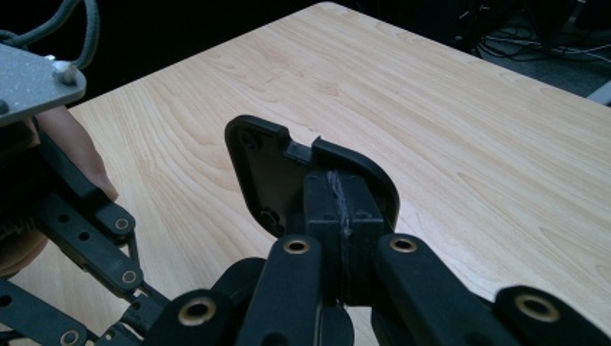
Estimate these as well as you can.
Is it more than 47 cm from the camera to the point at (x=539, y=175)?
No
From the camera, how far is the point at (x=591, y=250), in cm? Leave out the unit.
22.7
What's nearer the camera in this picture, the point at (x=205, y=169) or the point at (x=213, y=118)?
point at (x=205, y=169)
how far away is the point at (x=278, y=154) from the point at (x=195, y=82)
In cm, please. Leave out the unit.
37.5
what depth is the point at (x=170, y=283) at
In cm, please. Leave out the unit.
25.0
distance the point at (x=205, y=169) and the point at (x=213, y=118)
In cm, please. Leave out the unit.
8.4
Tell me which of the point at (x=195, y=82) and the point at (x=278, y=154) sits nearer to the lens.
point at (x=278, y=154)
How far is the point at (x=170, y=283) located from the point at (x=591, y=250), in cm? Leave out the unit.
31.9
